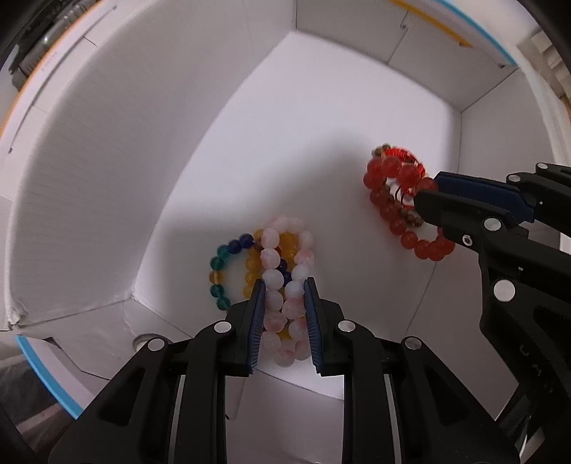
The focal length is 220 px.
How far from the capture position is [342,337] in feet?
0.239

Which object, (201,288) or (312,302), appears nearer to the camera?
(312,302)

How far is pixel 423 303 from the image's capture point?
152mm

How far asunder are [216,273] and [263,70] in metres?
0.187

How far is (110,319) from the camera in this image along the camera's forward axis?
106mm

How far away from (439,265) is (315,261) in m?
0.114

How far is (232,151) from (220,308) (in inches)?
4.60

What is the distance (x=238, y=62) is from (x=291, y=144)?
87mm

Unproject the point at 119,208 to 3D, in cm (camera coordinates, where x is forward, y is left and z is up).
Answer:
(10.6, 10.1, 1.6)

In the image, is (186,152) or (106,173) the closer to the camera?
(106,173)

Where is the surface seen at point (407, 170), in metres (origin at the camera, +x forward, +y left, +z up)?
(0.102, -0.067, 0.035)

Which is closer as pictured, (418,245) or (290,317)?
(290,317)

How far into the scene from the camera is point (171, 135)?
4.81 inches

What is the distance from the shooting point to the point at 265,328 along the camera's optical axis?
4.38 inches

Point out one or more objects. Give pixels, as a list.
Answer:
- multicoloured bead bracelet (228, 266)

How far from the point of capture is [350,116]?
0.163 meters

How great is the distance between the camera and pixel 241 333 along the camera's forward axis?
7.7 cm

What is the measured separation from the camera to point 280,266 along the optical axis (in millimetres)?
133
